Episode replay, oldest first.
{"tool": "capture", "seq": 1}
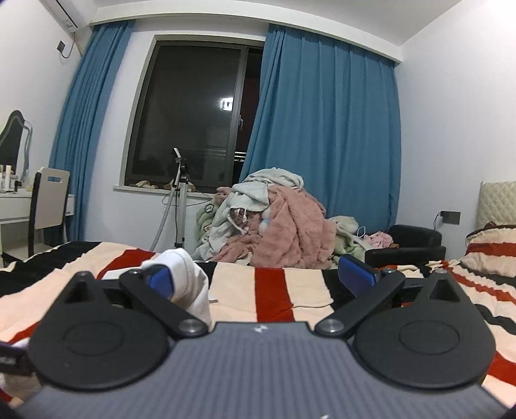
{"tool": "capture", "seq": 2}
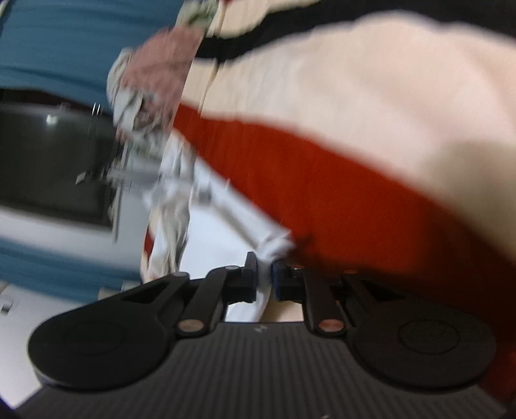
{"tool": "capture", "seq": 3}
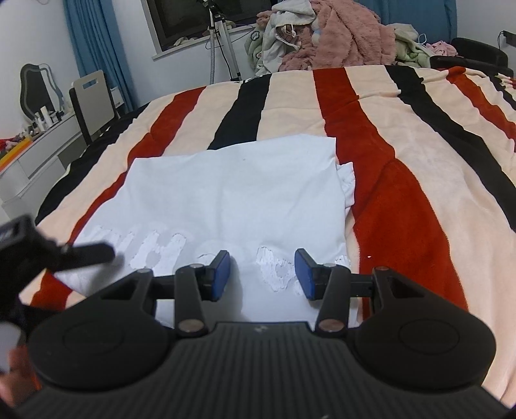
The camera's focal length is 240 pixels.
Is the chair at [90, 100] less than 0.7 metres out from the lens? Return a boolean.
False
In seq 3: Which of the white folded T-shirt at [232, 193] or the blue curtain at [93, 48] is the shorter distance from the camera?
The white folded T-shirt
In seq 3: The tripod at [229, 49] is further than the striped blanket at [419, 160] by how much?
0.98 metres
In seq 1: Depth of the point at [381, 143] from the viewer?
1.95 metres
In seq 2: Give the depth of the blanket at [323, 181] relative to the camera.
0.16 metres
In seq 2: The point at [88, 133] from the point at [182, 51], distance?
1.10 metres
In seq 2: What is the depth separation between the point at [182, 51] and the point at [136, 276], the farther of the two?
0.85 metres
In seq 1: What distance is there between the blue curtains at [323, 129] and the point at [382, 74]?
0.98 metres
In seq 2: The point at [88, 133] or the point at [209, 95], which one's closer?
The point at [209, 95]
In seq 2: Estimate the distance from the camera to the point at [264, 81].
0.27 metres
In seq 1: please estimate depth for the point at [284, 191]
1.35 metres
